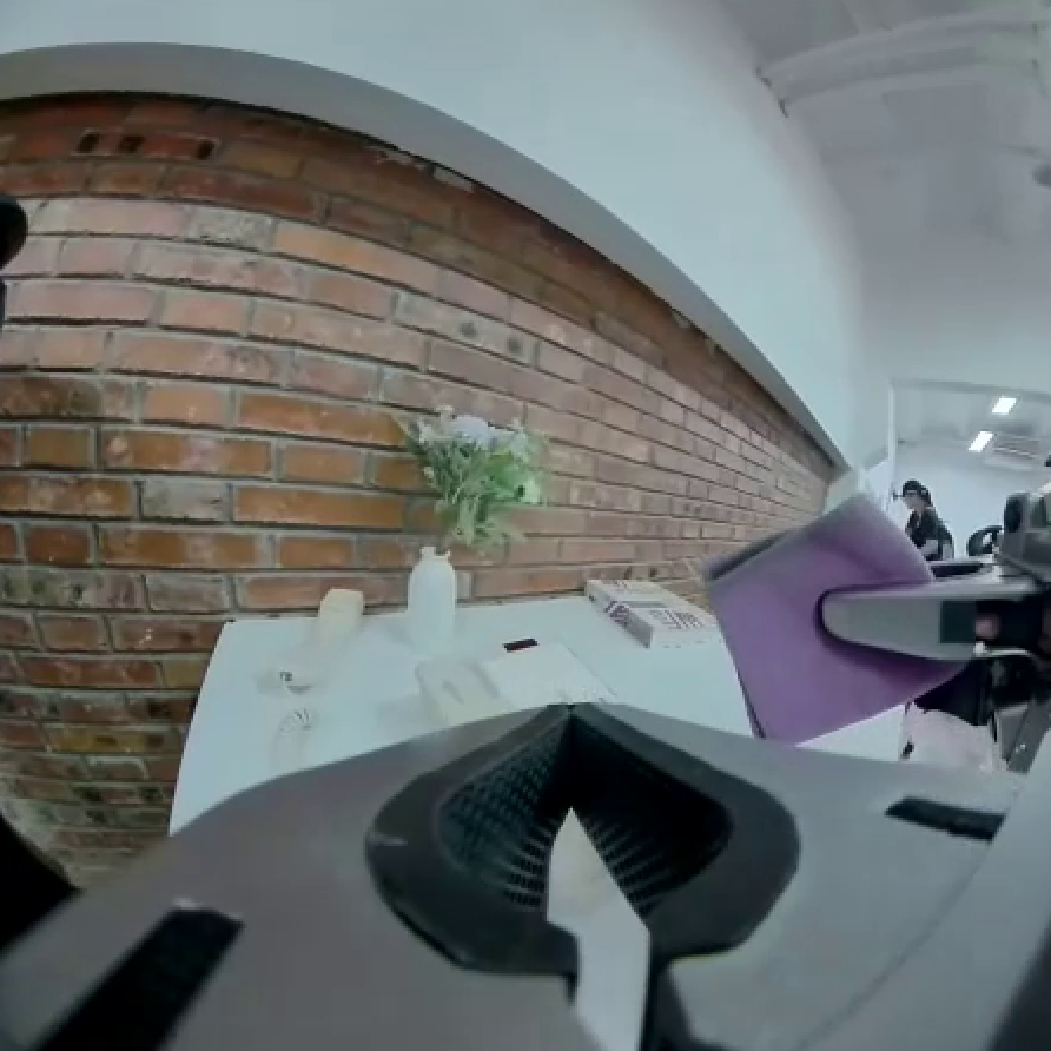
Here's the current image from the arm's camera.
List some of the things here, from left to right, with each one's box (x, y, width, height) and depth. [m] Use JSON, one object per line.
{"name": "green white flower bouquet", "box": [403, 408, 141, 143], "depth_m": 0.439}
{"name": "white vase", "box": [405, 547, 52, 106], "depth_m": 0.424}
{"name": "white book", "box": [415, 643, 200, 83], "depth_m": 0.269}
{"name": "white box", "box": [587, 580, 134, 68], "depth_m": 0.618}

